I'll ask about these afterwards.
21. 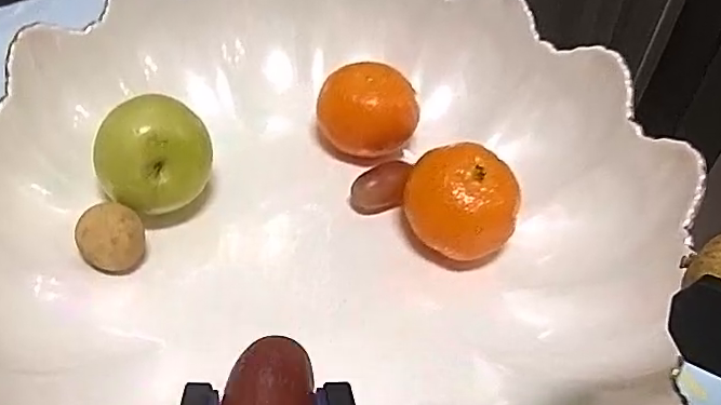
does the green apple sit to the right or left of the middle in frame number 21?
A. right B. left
B.
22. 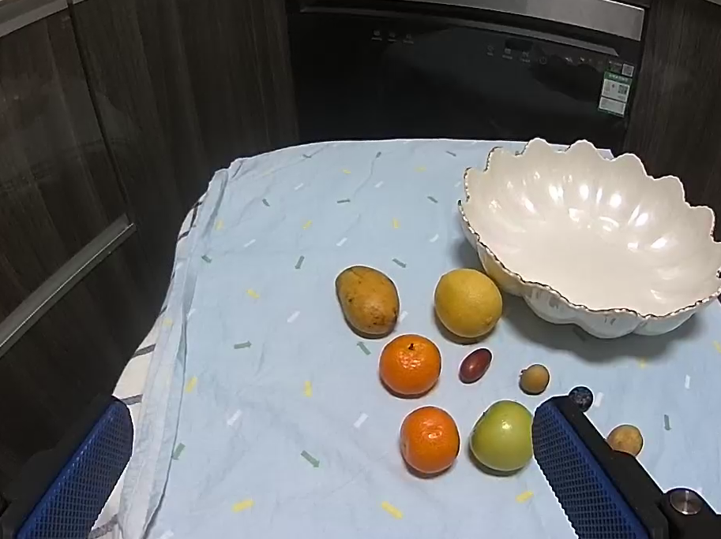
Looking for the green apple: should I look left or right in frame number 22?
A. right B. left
A.
